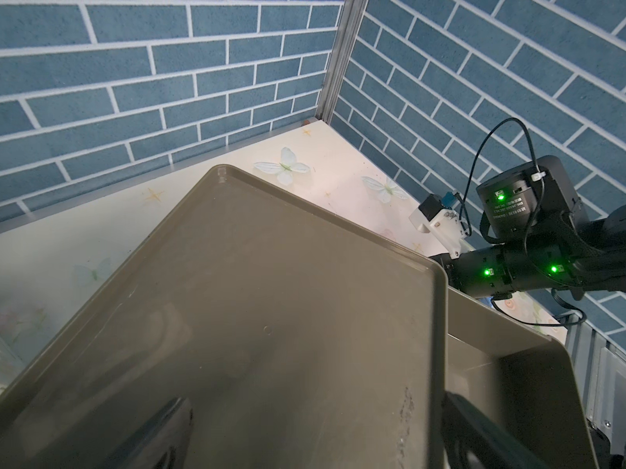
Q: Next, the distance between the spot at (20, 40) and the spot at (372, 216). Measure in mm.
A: 515 millimeters
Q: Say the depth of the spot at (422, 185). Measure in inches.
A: 25.3 inches
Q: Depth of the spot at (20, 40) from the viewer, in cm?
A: 28.3 centimeters
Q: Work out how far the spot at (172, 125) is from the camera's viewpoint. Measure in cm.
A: 45.7 centimeters
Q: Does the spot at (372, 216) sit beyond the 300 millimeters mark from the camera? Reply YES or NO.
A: YES
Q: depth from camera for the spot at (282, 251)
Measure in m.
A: 0.185 meters
